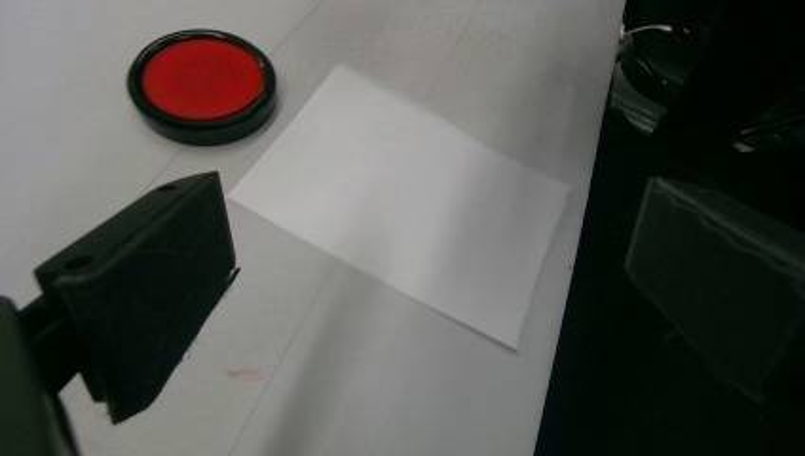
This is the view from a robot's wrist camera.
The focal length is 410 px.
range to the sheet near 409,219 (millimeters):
205
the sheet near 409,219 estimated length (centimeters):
15
